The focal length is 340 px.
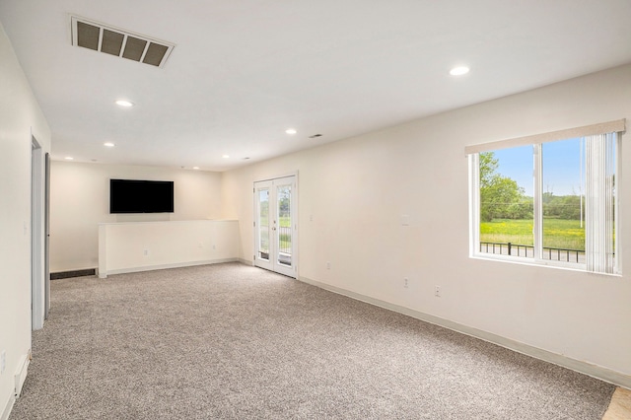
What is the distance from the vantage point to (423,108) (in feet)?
12.3

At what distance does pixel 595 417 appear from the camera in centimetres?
221

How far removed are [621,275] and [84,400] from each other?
13.7ft

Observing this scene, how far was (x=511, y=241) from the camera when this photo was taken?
11.4 feet

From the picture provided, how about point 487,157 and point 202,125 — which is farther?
point 202,125

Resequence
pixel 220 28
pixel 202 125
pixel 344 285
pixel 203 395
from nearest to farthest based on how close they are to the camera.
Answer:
pixel 220 28 → pixel 203 395 → pixel 202 125 → pixel 344 285

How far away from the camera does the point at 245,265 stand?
8.23 meters

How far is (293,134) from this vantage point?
4977mm

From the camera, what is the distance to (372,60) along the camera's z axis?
2.54m

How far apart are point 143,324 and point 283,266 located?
10.9 ft

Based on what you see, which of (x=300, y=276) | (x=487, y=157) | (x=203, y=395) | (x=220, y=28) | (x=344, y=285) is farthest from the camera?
(x=300, y=276)

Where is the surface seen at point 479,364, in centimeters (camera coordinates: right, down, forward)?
(144, 136, 295)

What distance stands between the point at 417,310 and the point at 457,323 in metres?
0.54

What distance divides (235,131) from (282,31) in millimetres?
2798

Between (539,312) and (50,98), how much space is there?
16.8ft

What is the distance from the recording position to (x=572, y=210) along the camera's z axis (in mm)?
3023

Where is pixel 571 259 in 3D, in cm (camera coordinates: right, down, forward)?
(232, 45, 304)

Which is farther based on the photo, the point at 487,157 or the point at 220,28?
the point at 487,157

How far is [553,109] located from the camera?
119 inches

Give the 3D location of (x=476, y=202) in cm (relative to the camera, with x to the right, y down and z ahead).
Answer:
(179, -8, 372)

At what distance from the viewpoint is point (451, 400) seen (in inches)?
94.3

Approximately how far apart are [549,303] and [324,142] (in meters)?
3.82

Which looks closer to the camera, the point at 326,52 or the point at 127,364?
the point at 326,52
